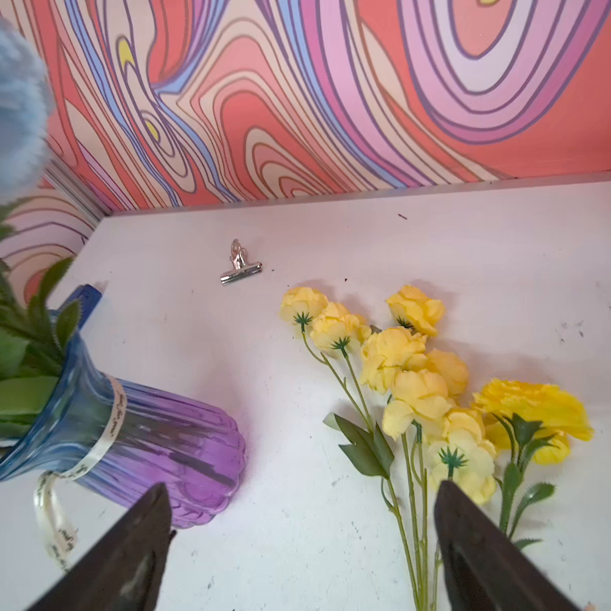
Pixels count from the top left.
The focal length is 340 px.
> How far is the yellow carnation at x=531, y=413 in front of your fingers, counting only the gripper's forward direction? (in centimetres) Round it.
13
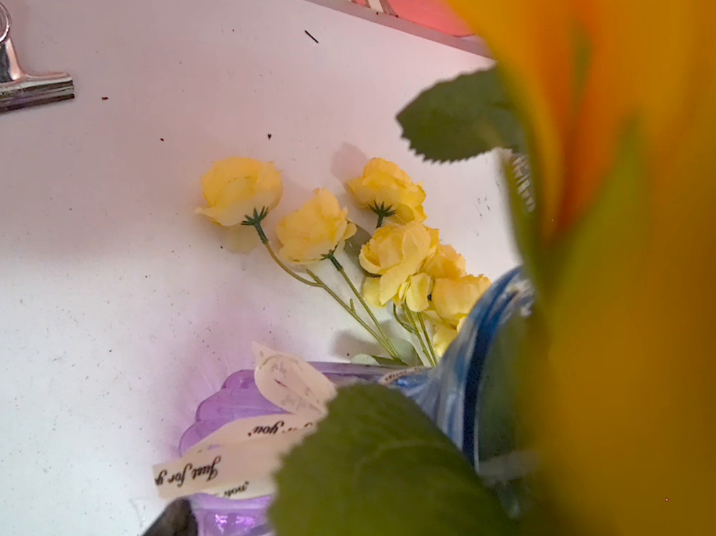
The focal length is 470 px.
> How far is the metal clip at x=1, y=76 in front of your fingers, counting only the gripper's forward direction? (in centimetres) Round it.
22
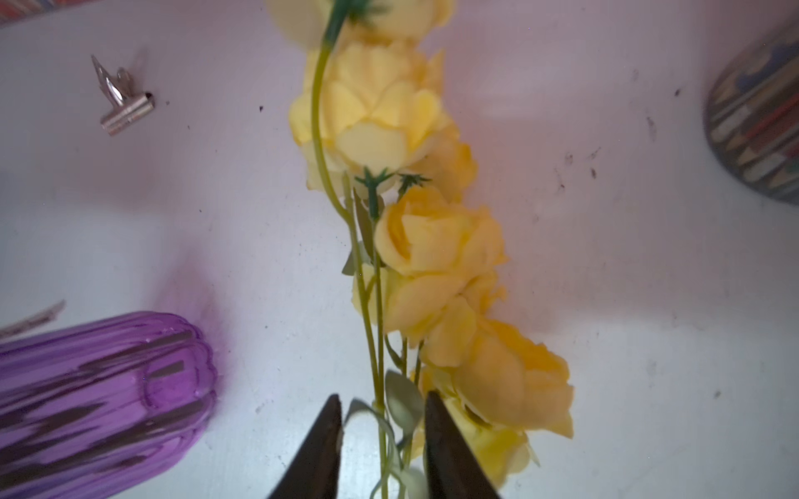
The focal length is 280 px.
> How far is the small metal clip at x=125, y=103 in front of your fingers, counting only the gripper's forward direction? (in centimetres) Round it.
24
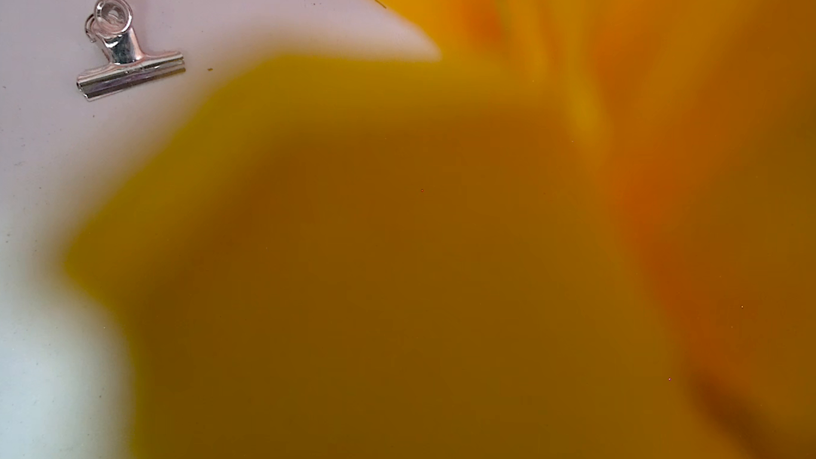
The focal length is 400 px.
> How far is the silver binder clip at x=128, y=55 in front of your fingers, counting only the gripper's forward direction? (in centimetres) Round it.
22
